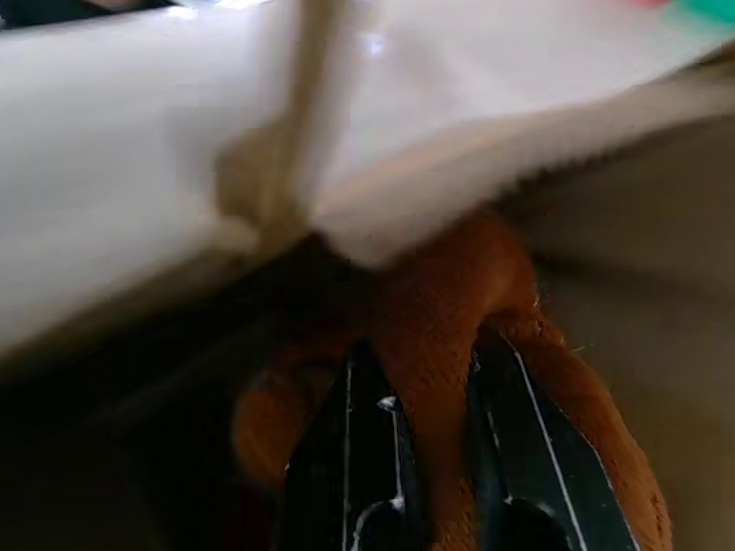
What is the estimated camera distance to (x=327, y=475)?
0.211 feet

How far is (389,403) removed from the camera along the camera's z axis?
0.236 feet

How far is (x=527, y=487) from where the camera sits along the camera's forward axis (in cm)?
6.1

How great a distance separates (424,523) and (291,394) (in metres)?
0.034

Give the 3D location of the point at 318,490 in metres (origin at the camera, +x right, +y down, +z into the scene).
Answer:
(-0.006, 0.025, 0.063)

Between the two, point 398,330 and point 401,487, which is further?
point 398,330

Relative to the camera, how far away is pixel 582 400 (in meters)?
0.083

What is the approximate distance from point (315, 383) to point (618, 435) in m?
0.048

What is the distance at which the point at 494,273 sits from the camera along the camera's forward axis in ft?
0.302

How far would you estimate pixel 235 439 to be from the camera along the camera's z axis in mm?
94

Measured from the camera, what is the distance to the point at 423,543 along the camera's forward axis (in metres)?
0.065

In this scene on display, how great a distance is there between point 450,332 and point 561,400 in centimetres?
2.0

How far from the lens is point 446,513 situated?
0.072m

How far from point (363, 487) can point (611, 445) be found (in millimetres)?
40

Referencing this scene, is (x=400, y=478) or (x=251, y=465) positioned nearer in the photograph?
(x=400, y=478)

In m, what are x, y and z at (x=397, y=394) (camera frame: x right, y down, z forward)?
(0.004, 0.016, 0.073)

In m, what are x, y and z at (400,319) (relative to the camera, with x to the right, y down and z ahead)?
(0.005, 0.007, 0.087)

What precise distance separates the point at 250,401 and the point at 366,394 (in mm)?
30

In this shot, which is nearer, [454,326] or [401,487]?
[401,487]

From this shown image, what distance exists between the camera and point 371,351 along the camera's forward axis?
77 millimetres
